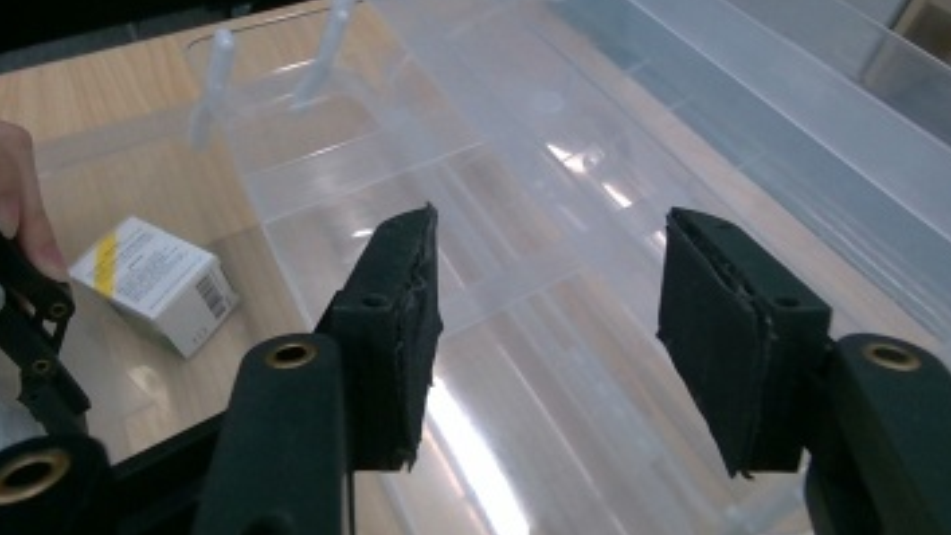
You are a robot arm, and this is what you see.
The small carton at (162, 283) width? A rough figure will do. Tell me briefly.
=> A grasp on the small carton at (162, 283) requires a jaw opening of about 4 cm.
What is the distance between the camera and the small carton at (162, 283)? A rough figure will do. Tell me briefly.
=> Seen from the camera, the small carton at (162, 283) lies at a depth of 30 cm.
